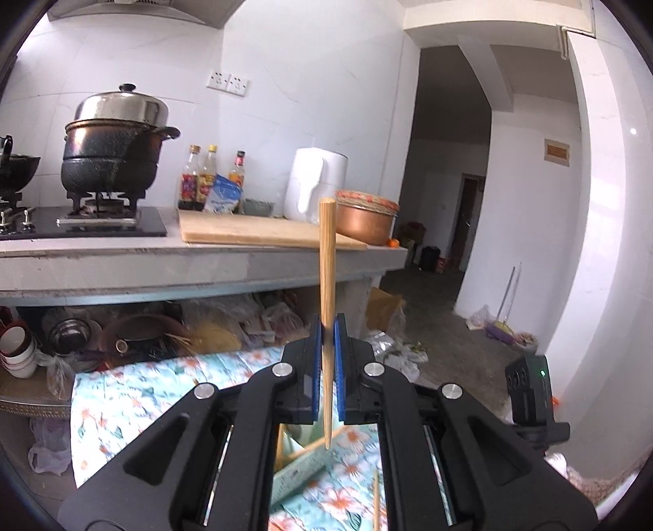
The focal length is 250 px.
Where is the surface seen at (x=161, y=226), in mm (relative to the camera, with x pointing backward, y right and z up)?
(-431, -343, 68)

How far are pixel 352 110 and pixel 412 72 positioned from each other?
84.2 cm

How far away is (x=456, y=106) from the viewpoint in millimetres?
3340

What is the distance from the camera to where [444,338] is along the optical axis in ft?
6.42

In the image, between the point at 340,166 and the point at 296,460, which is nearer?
the point at 296,460

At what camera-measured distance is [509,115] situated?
1.96 metres

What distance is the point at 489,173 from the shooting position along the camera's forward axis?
7.439 feet

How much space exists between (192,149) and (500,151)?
2915mm

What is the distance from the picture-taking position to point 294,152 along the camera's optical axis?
1.09 m

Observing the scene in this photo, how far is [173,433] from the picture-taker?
0.05 metres

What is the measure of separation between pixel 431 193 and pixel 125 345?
207.98 inches

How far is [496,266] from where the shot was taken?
2.26 meters

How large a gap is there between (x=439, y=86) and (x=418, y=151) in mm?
1931

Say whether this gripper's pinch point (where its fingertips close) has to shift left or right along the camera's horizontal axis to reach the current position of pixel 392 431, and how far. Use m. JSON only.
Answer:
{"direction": "right", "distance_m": 0.017}

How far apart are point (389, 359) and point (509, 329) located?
5.684ft

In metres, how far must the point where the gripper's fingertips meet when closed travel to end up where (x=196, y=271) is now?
0.36

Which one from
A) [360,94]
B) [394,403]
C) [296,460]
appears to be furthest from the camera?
[360,94]

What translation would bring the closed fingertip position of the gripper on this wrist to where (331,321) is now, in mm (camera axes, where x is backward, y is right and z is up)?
(15, 2, 6)

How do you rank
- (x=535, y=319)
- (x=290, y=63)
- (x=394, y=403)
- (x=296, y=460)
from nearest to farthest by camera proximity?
1. (x=394, y=403)
2. (x=296, y=460)
3. (x=290, y=63)
4. (x=535, y=319)

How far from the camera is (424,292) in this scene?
3.21 meters

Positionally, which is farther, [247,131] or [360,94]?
[360,94]

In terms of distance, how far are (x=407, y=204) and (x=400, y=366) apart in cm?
444.2

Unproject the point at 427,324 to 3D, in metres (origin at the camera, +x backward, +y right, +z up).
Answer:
(-2.199, 0.947, -0.619)

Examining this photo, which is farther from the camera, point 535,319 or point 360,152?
point 535,319

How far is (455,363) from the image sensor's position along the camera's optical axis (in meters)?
1.58

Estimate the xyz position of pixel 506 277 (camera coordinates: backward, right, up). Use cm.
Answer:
(-216.9, 189.2, -18.8)

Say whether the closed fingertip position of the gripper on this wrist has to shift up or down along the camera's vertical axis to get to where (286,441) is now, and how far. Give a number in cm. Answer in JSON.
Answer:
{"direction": "down", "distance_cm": 20.3}
